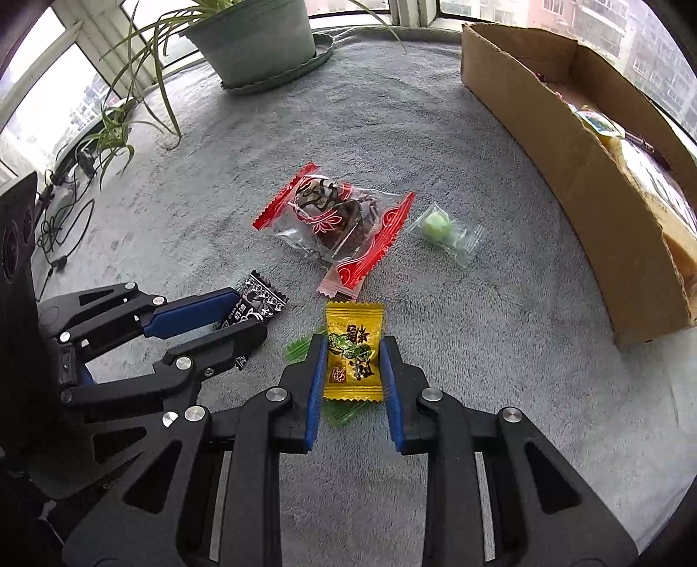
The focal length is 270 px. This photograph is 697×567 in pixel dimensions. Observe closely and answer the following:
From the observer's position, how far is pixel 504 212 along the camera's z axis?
0.14m

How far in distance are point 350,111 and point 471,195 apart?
0.12 m

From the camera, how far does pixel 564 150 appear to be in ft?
0.33

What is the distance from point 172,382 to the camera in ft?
0.27

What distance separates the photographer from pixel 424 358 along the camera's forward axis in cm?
11.9

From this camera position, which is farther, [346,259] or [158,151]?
[158,151]

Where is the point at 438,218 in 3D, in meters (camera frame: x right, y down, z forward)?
(0.044, -0.029, 0.128)

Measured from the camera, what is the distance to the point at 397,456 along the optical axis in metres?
0.10

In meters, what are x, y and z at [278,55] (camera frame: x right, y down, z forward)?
(-0.074, -0.229, 0.202)

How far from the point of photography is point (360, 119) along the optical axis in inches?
7.23

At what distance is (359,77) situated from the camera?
20.9 cm

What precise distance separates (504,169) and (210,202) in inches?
8.48

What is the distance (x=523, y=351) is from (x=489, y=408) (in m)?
0.03

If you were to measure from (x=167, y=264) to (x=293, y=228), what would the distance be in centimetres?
11.3

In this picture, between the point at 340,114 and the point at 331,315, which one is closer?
the point at 331,315

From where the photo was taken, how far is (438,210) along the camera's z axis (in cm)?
13.2

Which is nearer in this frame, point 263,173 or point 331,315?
point 331,315

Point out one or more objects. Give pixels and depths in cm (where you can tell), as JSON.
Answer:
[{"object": "pink wrapper", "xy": [338, 288]}, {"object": "yellow candy", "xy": [354, 349], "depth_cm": 11.8}, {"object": "red-ended clear packet", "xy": [336, 218]}, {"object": "open cardboard box", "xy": [588, 175]}, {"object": "green sweet", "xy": [444, 231], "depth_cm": 12.8}]
